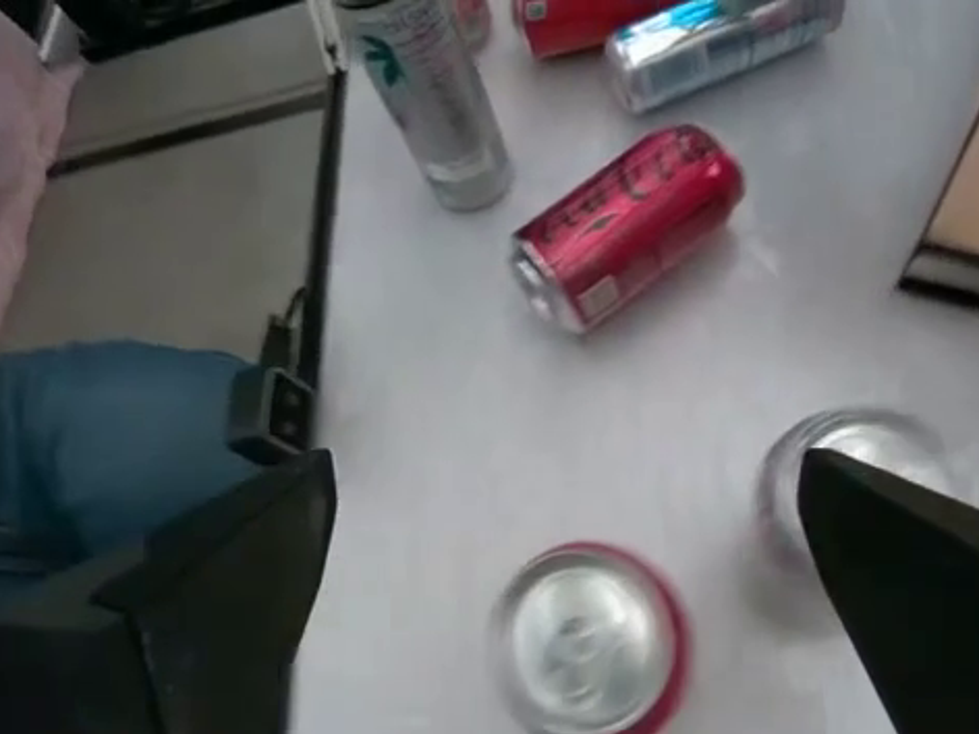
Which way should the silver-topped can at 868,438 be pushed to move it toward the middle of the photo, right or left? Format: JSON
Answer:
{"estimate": "left"}
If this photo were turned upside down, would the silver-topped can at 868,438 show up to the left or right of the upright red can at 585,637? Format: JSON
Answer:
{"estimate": "left"}
